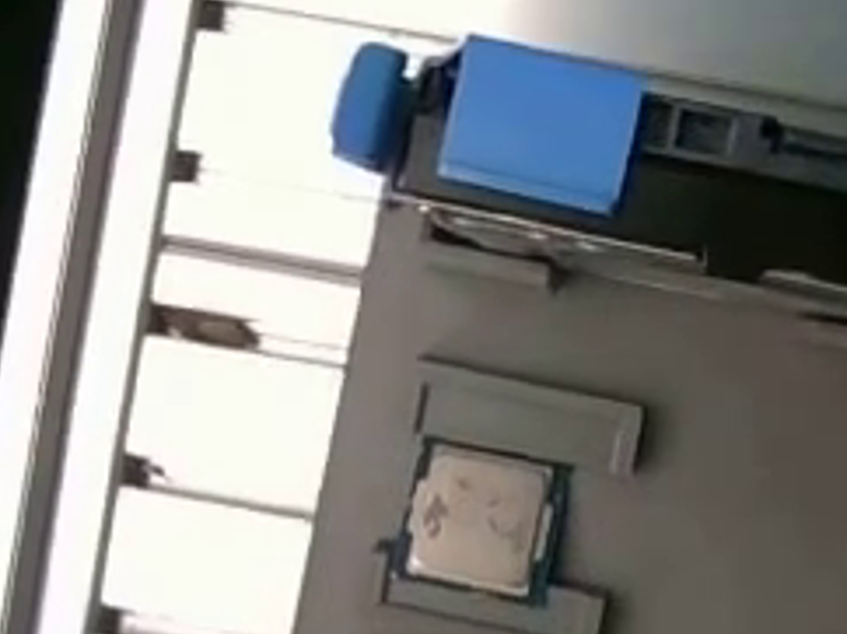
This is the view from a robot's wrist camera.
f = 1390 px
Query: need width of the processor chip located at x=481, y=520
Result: About 0.034m.
